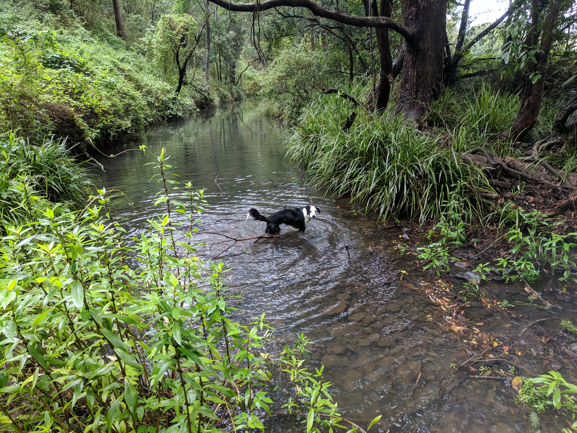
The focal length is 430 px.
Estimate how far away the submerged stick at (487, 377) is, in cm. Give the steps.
Edges: (469, 376), (509, 378)
Actual span ≈ 27.3 cm
Span in pixels = √((509 - 469)² + (378 - 376)²) = 40 px
Distance from the camera = focal length × actual span / span in pixels = 430 × 27.3 / 40 = 293.5 cm
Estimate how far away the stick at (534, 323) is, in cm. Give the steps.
Edges: (518, 336), (547, 318)
Actual span ≈ 27.7 cm
Span in pixels = √((547 - 518)² + (336 - 318)²) = 34 px
Distance from the camera = focal length × actual span / span in pixels = 430 × 27.7 / 34 = 350.3 cm
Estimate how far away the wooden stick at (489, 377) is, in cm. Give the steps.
Edges: (469, 376), (509, 378)
Actual span ≈ 26.8 cm
Span in pixels = √((509 - 469)² + (378 - 376)²) = 40 px
Distance from the camera = focal length × actual span / span in pixels = 430 × 26.8 / 40 = 288.1 cm
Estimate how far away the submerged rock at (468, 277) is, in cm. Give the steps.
Edges: (455, 274), (484, 281)
Actual span ≈ 29.7 cm
Span in pixels = √((484 - 455)² + (281 - 274)²) = 30 px
Distance from the camera = focal length × actual span / span in pixels = 430 × 29.7 / 30 = 425.7 cm
